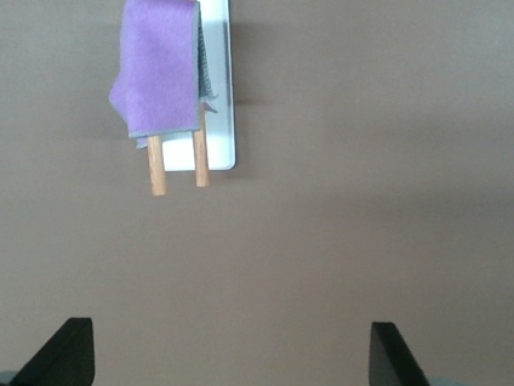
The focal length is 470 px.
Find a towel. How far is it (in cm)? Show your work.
Pixel: (160, 85)
Edge pixels: (119, 73), (206, 60)
Apparent size = √((206 - 119)² + (73 - 60)²) = 88 px
Physical size ≈ 8.8 cm
Distance from the camera = focal length × physical size / apparent size = 470 × 8.8 / 88 = 47.0 cm
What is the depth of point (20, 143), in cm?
59.9
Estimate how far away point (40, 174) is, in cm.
60.5
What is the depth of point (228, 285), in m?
0.621
